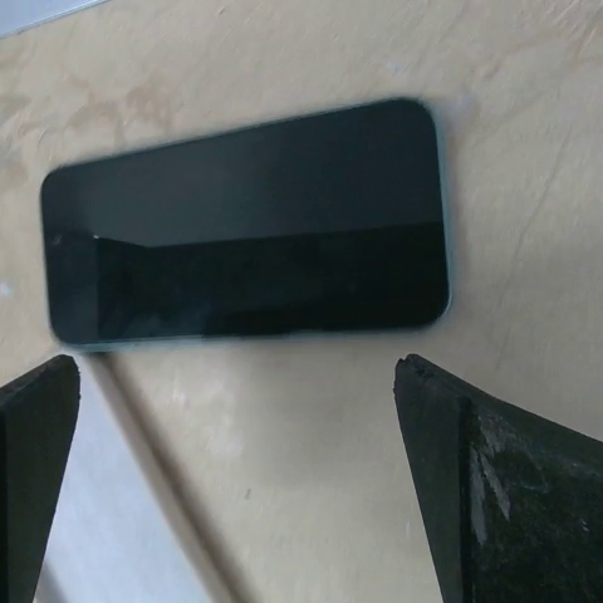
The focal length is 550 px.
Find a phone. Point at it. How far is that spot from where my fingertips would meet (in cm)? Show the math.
Where the fingertips would meet: at (236, 366), depth ~ 15.0 cm
Phone: at (256, 231), depth ~ 18.5 cm
Ahead = object depth - fingertip depth = 18.5 - 15.0 = 3.5 cm
Right of the fingertips ~ 0.6 cm
Down from the fingertips ~ -4.2 cm
Total distance = sqrt(ahead**2 + right**2 + down**2) = sqrt(3.5**2 + 0.6**2 + (-4.2)**2) = 5.5 cm
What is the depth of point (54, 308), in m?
0.218
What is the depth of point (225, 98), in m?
0.191
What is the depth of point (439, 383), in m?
0.118
